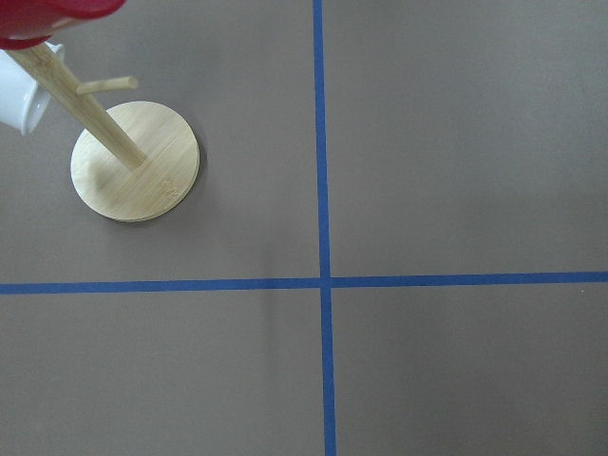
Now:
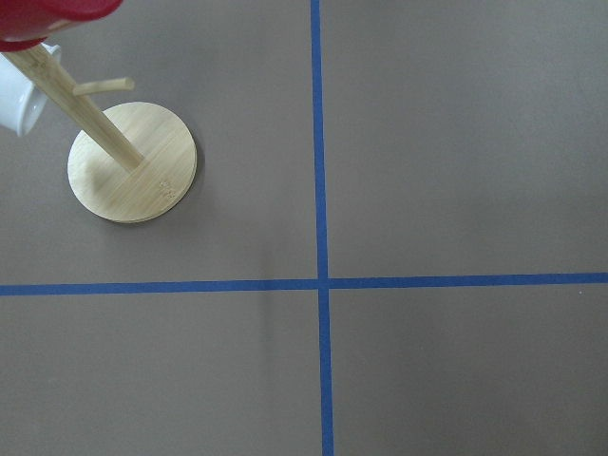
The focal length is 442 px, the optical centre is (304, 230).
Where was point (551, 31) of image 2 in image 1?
[553, 31]
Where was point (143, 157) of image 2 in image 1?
[146, 156]
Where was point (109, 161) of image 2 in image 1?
[112, 160]
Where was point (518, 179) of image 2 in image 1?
[520, 178]
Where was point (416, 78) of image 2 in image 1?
[418, 77]
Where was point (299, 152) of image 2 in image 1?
[301, 151]
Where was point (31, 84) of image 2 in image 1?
[35, 82]
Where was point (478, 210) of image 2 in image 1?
[480, 209]
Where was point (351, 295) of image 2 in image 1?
[354, 294]
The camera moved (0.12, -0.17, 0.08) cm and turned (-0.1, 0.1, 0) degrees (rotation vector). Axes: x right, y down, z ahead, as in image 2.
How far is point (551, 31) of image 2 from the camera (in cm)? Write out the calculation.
Match in image 1: (553, 31)
Lens distortion: small
With the camera's turn undone = (553, 31) rotated by (0.1, -0.1, 0) degrees = (552, 30)
Disparity in x = 552 - 551 = 1 px, too small to triangulate
Depth by eye ≈ 47.7 cm
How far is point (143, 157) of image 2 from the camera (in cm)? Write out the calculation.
Match in image 1: (146, 156)
Lens distortion: small
With the camera's turn undone = (146, 156) rotated by (0.1, -0.1, 0) degrees = (145, 155)
Disparity in x = 145 - 143 = 2 px, too small to triangulate
Depth by eye ≈ 43.7 cm
